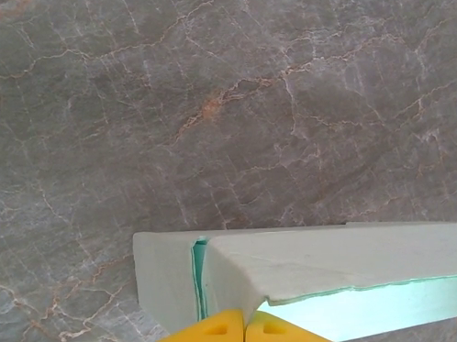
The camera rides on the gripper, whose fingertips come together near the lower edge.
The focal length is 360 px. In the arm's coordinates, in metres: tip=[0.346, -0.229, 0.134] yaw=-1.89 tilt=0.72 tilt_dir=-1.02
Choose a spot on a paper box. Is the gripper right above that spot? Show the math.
Paper box: at (191, 282)
Going straight down, the gripper lands at: (184, 298)
Offset right in the picture ~ 0.002 m
Offset up in the picture ~ 0.006 m
Picture right, in the arm's axes = (cos(yaw), sin(yaw)) = (cos(-1.89), sin(-1.89)) = (-0.314, -0.949)
Picture up, in the arm's axes = (-sin(yaw), cos(yaw)) = (0.949, -0.314)
Move = offset right * picture right + offset up * picture up = 0.002 * (-0.314, -0.949) + 0.006 * (0.949, -0.314) = (0.005, -0.004) m
Target = tip + move = (0.346, -0.229) + (0.005, -0.004) = (0.351, -0.233) m
Distance to move = sqrt(0.005**2 + (-0.004)**2) = 0.006 m
Lined up (within 0.02 m)? 0.006 < 0.02, so yes
